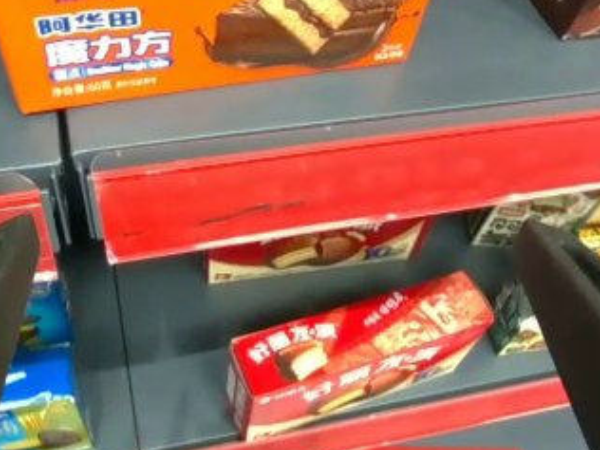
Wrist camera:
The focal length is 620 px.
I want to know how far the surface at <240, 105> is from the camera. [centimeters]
26.8
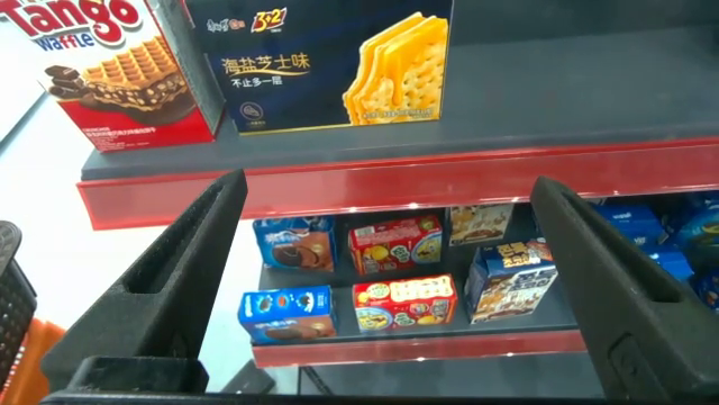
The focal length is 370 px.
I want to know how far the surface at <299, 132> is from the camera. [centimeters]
27.4
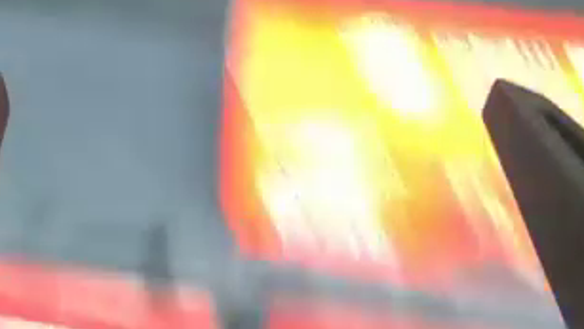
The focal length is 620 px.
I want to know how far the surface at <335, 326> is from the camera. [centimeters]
27.8
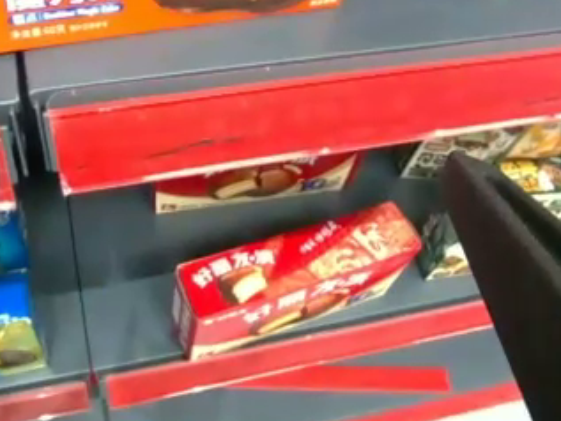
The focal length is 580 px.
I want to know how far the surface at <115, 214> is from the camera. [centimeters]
65.0
